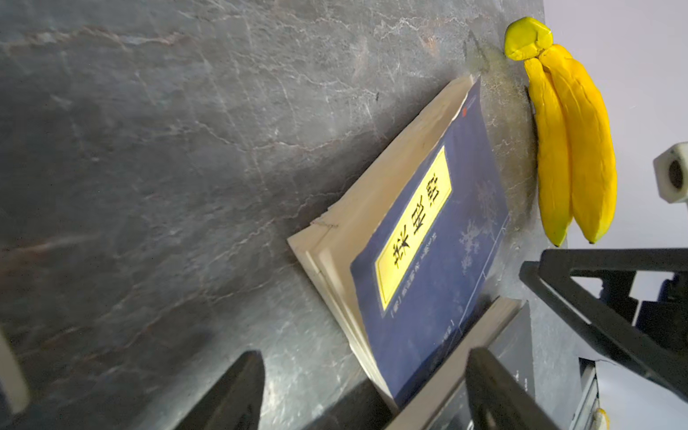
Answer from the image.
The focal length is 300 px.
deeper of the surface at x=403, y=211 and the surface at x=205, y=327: the surface at x=403, y=211
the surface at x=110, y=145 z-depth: 9.5 centimeters
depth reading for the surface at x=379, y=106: 17.1 centimeters
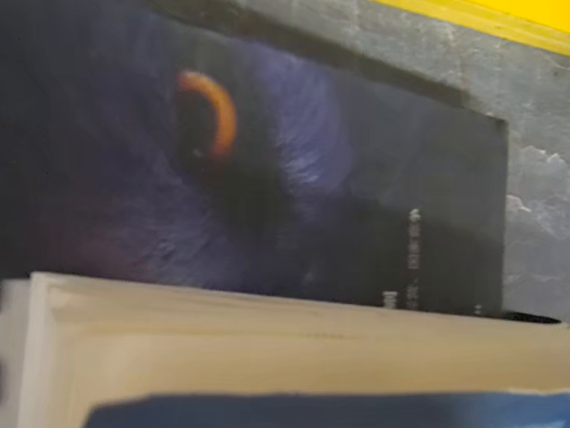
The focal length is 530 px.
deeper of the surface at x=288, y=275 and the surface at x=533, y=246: the surface at x=533, y=246
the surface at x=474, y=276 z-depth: 15.7 centimeters
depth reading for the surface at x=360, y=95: 13.4 centimeters
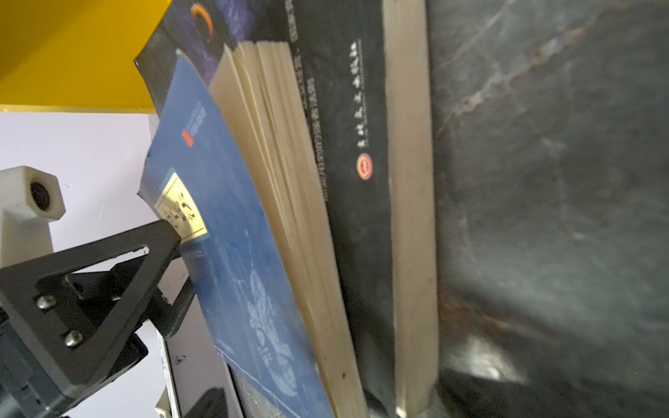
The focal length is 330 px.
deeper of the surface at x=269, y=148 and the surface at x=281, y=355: the surface at x=281, y=355
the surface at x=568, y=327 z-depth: 6.7 centimeters
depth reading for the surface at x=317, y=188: 9.7 centimeters
